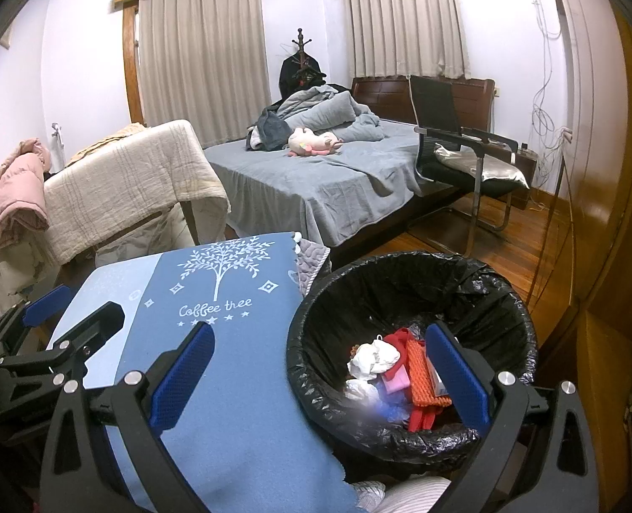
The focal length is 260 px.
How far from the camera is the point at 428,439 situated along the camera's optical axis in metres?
0.173

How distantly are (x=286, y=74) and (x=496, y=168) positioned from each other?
2.634 meters

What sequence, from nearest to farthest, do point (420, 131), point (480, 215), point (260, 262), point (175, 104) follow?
point (260, 262)
point (420, 131)
point (480, 215)
point (175, 104)

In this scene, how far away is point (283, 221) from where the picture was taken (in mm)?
1116

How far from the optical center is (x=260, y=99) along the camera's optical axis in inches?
100.79

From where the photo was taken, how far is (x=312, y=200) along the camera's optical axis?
3.065 feet

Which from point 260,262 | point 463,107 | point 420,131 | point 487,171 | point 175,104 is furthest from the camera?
point 175,104

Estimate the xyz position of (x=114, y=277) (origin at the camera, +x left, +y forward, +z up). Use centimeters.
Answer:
(49.5, 49.1, -5.3)

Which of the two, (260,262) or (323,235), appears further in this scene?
(323,235)

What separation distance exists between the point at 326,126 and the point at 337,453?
176.5 cm

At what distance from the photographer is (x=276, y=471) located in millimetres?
191

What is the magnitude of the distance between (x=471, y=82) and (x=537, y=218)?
135.1 centimetres

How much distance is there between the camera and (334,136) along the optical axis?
4.189 ft

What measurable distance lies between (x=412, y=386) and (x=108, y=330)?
36.8cm

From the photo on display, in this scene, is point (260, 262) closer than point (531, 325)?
No

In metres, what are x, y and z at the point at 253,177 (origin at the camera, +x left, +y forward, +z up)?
(0.313, 1.216, 0.390)

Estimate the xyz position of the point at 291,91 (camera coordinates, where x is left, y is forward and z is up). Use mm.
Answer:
(308, 2641, 1982)

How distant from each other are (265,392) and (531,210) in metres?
2.402

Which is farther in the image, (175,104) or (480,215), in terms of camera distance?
(175,104)

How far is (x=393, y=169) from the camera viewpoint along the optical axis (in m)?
1.187

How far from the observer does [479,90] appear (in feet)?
5.268

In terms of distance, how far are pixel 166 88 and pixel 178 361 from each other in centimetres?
285.8

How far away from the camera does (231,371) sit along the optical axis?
0.974ft
